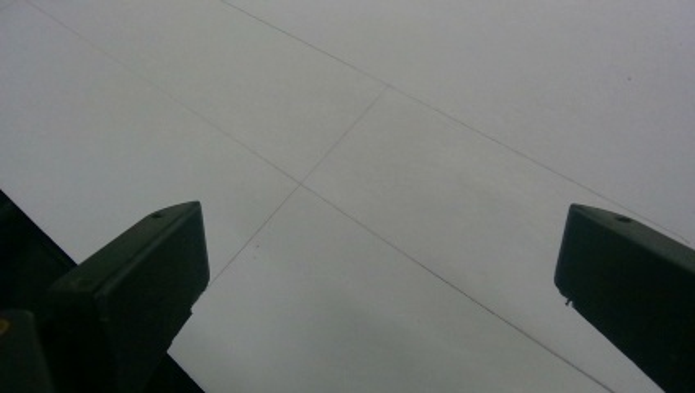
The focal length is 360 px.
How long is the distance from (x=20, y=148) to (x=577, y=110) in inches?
14.19

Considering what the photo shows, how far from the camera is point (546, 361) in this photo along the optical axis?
0.542ft

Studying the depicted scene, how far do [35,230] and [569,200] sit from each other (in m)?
0.307

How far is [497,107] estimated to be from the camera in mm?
231

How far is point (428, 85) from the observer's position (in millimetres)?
240

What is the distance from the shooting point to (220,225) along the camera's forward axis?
0.661ft

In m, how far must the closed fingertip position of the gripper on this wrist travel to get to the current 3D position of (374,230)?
0.086

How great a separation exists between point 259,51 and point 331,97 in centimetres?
7.0

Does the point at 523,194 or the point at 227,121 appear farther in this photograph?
the point at 227,121

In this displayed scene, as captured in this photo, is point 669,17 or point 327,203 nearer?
point 327,203

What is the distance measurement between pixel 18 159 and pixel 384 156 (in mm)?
232

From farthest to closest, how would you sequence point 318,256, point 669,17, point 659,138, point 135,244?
point 669,17, point 659,138, point 318,256, point 135,244

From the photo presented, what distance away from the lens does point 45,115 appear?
240mm

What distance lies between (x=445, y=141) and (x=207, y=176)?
147 mm

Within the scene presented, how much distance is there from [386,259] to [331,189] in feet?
0.170

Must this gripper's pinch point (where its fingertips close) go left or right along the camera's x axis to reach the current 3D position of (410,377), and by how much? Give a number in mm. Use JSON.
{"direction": "right", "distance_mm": 21}

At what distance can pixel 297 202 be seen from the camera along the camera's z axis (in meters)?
0.206

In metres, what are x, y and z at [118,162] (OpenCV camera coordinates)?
(-0.143, -0.021, 0.222)

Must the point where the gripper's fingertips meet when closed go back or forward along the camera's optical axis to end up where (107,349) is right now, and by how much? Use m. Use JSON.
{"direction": "back", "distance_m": 0.055}

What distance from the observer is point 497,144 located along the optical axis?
21.8 cm

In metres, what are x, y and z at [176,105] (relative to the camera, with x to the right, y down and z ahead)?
(-0.116, -0.061, 0.240)

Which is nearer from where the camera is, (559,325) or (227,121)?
(559,325)

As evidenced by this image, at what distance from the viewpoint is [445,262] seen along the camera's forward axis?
7.39 inches

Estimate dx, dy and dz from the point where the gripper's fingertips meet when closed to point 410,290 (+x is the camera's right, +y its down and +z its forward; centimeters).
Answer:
(2.4, 4.2, 6.9)

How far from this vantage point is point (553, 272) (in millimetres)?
182

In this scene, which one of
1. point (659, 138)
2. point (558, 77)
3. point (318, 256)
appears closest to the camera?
point (318, 256)

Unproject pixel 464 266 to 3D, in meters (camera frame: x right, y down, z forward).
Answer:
(0.062, 0.037, 0.186)
